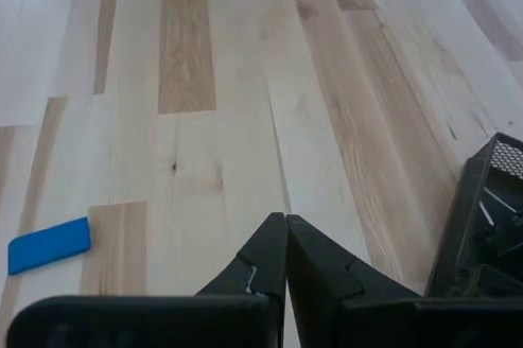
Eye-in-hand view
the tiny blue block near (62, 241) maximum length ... 48 mm
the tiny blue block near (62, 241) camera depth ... 209 mm
